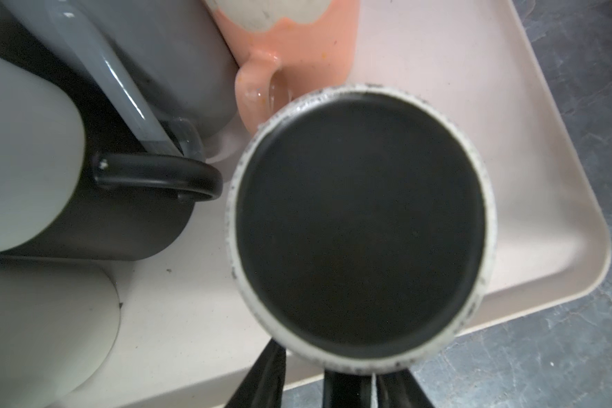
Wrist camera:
Pushing the tray seen at (448,49) from its left side in the image, would it travel toward the edge or the middle of the photo?
Answer: the edge
Suppose a toy car drives from the tray seen at (448,49) straight to the photo's right side. Does it have to cross the middle of the photo?
Answer: no
